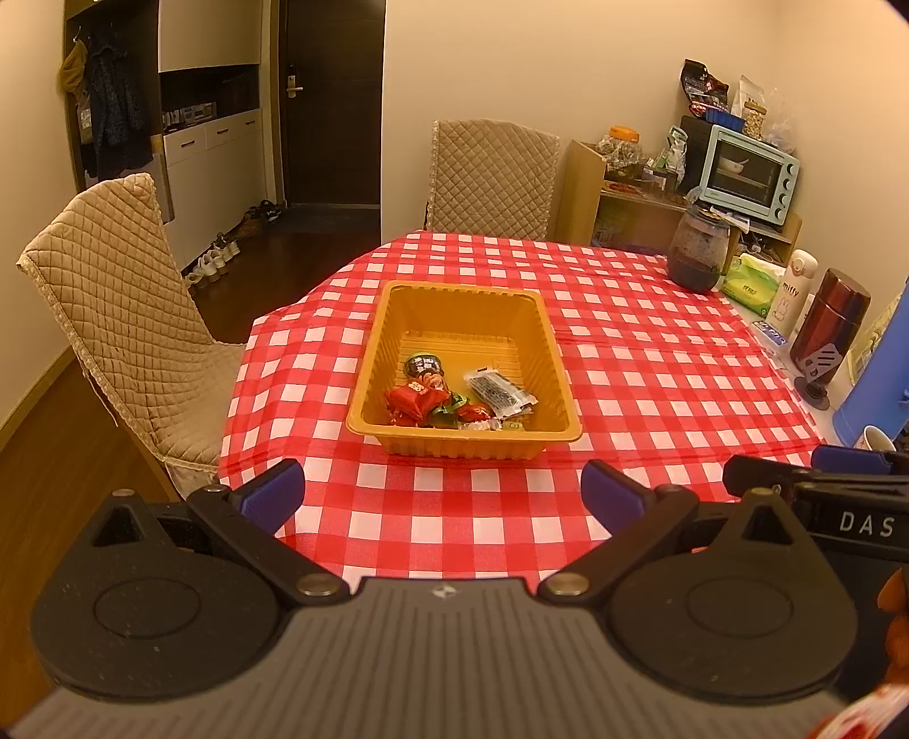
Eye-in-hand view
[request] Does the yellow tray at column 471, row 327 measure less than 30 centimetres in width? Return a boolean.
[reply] true
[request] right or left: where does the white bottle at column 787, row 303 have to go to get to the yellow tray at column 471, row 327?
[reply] left
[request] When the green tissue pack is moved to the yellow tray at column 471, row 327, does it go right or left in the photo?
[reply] left
